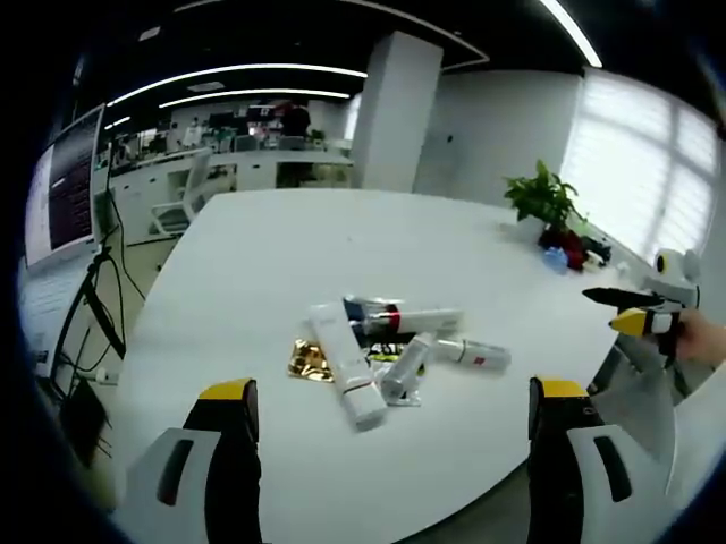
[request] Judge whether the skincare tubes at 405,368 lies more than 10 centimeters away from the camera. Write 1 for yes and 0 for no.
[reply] 1
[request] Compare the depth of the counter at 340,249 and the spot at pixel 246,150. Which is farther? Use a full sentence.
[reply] Of the counter at 340,249 and the spot at pixel 246,150, the camera is farther from the spot at pixel 246,150.
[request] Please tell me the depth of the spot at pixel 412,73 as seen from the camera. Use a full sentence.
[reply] Along the camera's viewing axis, the spot at pixel 412,73 is 198.9 centimeters out.
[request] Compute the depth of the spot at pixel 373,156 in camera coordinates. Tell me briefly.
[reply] The spot at pixel 373,156 sits 254.8 centimeters from the camera.
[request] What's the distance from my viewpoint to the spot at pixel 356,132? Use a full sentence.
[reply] Seen from the camera, the spot at pixel 356,132 lies at a depth of 264.7 centimeters.
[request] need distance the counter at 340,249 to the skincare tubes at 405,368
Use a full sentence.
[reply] Between the counter at 340,249 and the skincare tubes at 405,368, the distance is 36.6 centimeters.
